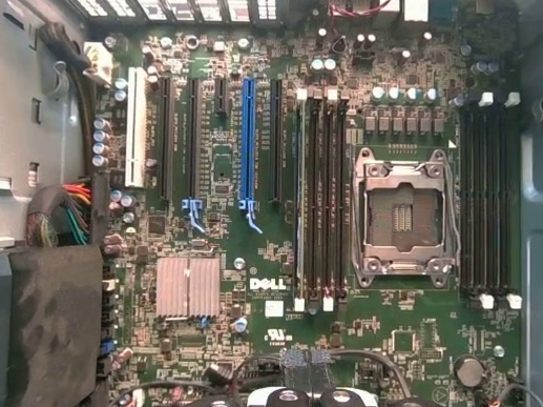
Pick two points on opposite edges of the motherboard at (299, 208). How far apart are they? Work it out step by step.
Real size ≈ 30.2 cm
Endpoints: (109, 211), (514, 205)
Size in the image = √((514 - 109)² + (211 - 205)²) = 405 px
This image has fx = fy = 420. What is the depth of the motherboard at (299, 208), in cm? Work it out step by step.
Depth = focal length × real size / size in the image = 420 × 30.2 / 405 = 31.3 cm
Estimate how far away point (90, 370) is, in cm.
26.7
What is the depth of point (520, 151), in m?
0.316
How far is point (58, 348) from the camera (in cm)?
22.6
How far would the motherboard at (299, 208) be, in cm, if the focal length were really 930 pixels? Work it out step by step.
Depth = focal length × real size / size in the image = 930 × 30.2 / 405 = 69.3 cm
